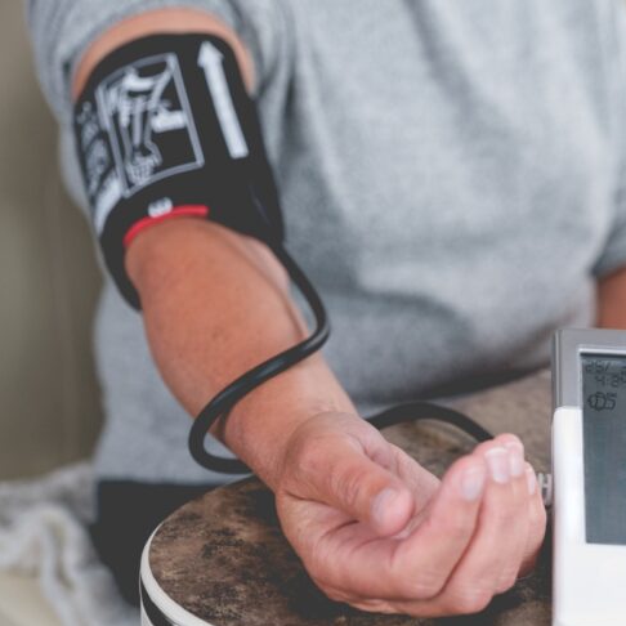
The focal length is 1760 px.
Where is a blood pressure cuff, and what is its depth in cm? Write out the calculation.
Pixel: (171, 144)
Endpoints: (138, 307), (156, 36)
Span in pixels = √((156 - 138)² + (307 - 36)²) = 272 px
Physical span ≈ 14.4 cm
Distance from the camera = focal length × physical span / span in pixels = 1760 × 14.4 / 272 = 93.2 cm
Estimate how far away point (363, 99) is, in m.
1.170
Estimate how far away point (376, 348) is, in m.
1.212
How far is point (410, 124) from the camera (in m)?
1.199
